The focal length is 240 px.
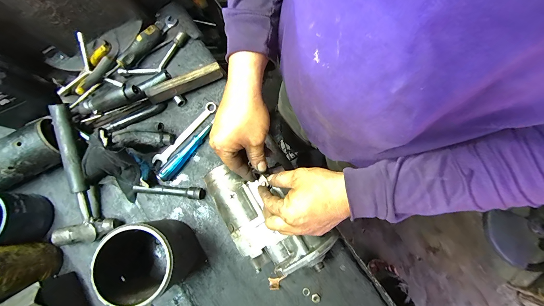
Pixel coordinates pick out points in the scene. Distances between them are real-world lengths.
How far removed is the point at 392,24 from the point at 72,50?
23.44 inches

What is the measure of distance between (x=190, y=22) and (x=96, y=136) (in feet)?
1.054

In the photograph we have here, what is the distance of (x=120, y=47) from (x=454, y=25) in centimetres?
55.5

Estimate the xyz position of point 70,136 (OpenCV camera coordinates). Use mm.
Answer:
(-352, -29, 417)

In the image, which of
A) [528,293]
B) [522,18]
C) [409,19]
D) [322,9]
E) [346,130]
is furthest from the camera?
[528,293]

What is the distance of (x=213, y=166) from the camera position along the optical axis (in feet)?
1.575

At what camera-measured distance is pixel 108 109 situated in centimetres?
43.7

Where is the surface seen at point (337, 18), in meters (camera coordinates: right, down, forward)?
(0.060, -0.123, 0.218)

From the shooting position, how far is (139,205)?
462 mm

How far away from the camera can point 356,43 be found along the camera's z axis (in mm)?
216

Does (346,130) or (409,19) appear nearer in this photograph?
(409,19)

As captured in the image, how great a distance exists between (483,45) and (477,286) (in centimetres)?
156.9

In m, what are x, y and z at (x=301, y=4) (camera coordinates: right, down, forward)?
(0.029, -0.149, 0.240)

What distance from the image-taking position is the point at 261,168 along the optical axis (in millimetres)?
353

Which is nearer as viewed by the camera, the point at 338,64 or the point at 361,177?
the point at 338,64

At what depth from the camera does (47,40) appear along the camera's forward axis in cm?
45.0

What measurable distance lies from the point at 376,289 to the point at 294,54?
0.431 metres

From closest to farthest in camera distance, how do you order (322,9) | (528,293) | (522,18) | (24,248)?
(522,18) < (322,9) < (24,248) < (528,293)

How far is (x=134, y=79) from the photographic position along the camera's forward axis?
0.503 metres

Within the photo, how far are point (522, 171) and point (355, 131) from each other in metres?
0.159

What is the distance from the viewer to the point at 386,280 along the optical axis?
44.51 inches

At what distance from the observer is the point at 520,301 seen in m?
1.140
